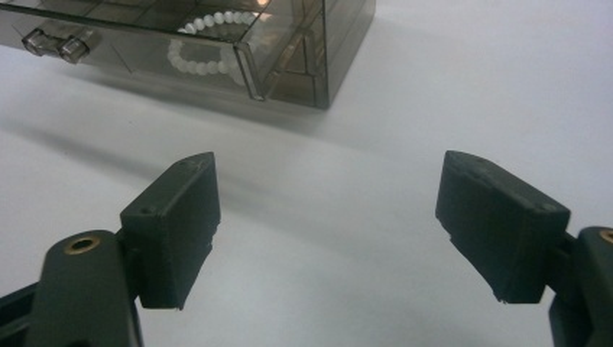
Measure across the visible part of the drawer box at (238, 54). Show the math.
Real span ≈ 19.7 cm
Edge pixels: (35, 54), (353, 54)
Span in pixels = 353 − 35 = 318 px
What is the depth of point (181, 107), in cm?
24.6
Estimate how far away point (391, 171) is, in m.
0.196
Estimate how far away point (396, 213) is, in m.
0.180
